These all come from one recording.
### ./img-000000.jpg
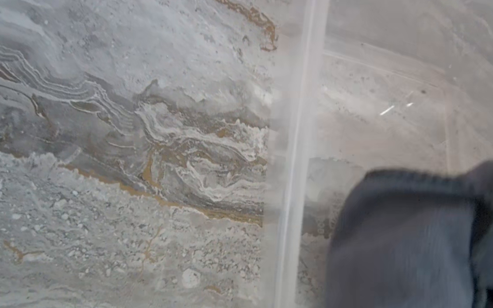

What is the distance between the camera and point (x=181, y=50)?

Close to 20.5 centimetres.

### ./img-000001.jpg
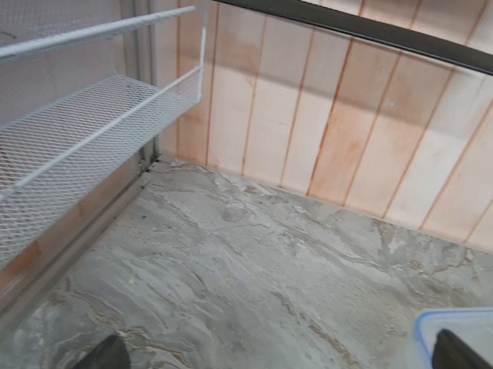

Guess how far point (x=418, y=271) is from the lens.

Around 39.3 centimetres.

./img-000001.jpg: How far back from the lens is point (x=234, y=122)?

Approximately 46.7 centimetres.

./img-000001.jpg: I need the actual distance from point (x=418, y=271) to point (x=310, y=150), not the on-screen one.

Somewhere around 21.9 centimetres.

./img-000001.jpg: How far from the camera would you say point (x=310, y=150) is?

Depth: 46.4 centimetres.

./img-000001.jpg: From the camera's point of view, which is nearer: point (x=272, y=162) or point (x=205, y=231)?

Point (x=205, y=231) is the nearer one.

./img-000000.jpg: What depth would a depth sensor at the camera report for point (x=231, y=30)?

The depth is 21.0 centimetres.

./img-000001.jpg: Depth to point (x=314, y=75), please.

About 40.5 centimetres.

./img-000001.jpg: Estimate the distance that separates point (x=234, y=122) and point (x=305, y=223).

Somewhere around 17.7 centimetres.

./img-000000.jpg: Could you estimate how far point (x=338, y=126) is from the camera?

Estimated at 19.2 centimetres.

